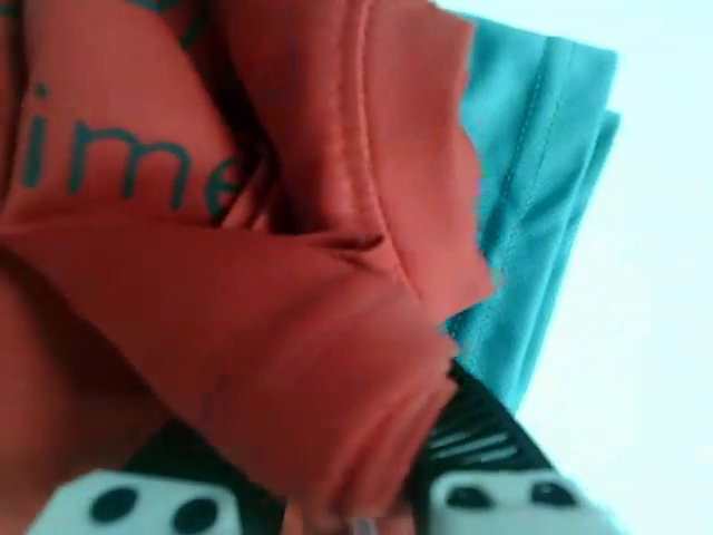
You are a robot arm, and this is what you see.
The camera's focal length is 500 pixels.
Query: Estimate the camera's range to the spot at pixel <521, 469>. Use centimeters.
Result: ~8.3 cm
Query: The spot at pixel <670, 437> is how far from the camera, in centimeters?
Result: ~23.6 cm
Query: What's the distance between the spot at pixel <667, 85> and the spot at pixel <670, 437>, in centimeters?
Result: ~16.1 cm
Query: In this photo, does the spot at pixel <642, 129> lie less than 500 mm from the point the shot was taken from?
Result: yes
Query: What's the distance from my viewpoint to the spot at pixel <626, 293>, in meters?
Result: ~0.222 m
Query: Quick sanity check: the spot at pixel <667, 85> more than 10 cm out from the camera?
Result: yes
